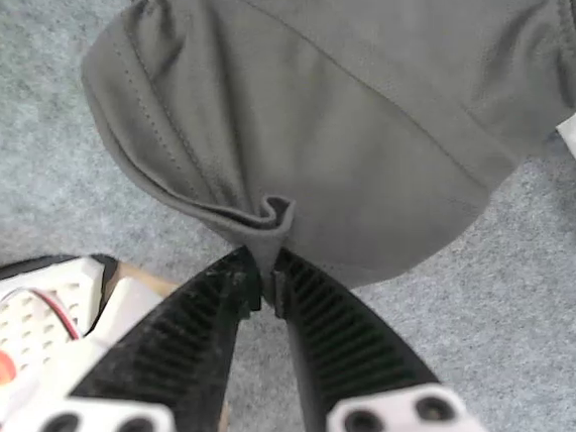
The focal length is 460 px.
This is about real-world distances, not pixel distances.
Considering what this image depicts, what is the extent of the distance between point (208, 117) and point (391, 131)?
0.243ft

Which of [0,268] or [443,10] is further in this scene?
[0,268]

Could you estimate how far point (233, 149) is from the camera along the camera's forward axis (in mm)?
177

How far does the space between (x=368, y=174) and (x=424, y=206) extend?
1.13 inches

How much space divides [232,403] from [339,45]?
0.590ft

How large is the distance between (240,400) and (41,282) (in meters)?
0.112

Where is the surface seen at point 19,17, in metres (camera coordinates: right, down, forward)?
(-0.098, -0.073, 0.167)

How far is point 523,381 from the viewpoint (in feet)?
0.832

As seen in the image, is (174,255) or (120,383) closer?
(120,383)

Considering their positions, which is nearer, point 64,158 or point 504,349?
point 64,158

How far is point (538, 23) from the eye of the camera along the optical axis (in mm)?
171

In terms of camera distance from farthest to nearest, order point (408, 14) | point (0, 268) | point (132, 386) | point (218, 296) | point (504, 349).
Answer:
point (504, 349) > point (0, 268) > point (408, 14) > point (218, 296) > point (132, 386)

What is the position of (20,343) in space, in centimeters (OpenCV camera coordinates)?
(-11.1, 5.3, 19.3)

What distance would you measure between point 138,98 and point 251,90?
4.2 cm

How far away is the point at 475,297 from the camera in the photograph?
0.754ft

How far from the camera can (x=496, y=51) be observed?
0.176 m

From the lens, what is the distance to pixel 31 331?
0.192 meters

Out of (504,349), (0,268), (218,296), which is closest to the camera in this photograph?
(218,296)

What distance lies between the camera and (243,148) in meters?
0.182

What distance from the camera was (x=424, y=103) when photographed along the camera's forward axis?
7.20 inches

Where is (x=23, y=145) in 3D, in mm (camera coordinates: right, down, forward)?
(-105, -28, 182)

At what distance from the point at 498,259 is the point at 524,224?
20 mm

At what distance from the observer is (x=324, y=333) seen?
0.332 feet
